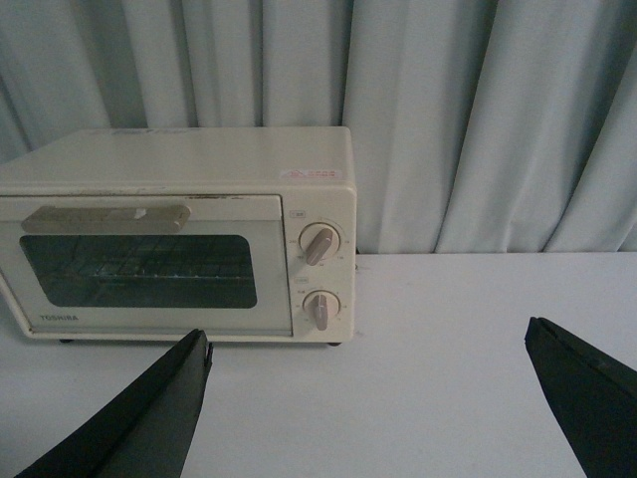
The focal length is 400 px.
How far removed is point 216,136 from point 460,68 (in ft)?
1.00

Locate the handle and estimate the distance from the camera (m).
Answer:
(106,216), 0.325 m

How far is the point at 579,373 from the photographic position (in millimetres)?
81

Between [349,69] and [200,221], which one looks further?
[349,69]

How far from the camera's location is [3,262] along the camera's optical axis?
1.253 ft

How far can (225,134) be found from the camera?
47.0 cm

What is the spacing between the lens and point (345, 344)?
462 millimetres

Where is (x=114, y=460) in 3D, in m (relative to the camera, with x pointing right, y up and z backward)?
(-0.033, -0.035, -0.063)

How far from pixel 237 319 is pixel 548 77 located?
451 millimetres

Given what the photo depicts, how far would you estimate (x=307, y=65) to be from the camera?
468 millimetres

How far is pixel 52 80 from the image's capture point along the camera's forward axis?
0.47 metres

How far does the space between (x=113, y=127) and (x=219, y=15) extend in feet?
0.69

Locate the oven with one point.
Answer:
(180,239)

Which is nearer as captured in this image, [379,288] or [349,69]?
[349,69]

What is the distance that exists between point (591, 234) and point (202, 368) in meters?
0.67

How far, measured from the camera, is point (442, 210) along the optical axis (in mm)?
584

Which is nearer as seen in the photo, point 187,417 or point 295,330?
point 187,417

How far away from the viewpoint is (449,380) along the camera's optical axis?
41.6cm

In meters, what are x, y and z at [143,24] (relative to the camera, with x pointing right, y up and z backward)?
(-0.197, 0.246, -0.441)
